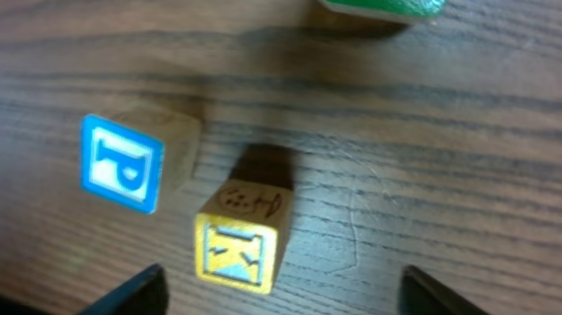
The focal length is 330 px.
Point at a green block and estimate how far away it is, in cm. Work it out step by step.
Pixel: (407, 4)
Edge pixels: (325, 3), (444, 3)
Apparent size = 444 − 325 = 119 px
True size ≈ 2.8 cm
Depth = focal length × true size ÷ apparent size = 330 × 2.8 ÷ 119 = 7.8 cm
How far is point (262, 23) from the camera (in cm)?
11.4
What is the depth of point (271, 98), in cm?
12.4
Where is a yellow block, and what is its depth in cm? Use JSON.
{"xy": [243, 218], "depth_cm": 11.1}
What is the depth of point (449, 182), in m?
0.121
